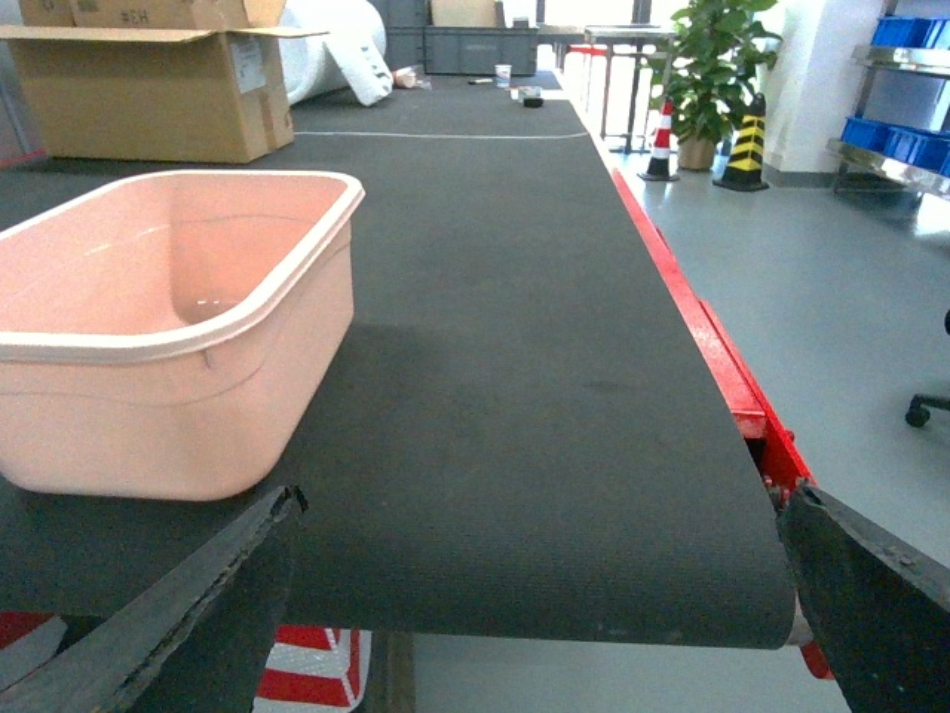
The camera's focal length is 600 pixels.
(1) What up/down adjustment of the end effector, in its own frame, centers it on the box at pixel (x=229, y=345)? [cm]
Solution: down 8.4 cm
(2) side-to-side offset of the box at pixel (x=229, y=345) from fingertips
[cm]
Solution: left 15.5 cm
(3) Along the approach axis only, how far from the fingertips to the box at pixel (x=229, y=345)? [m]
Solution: approximately 0.213 m
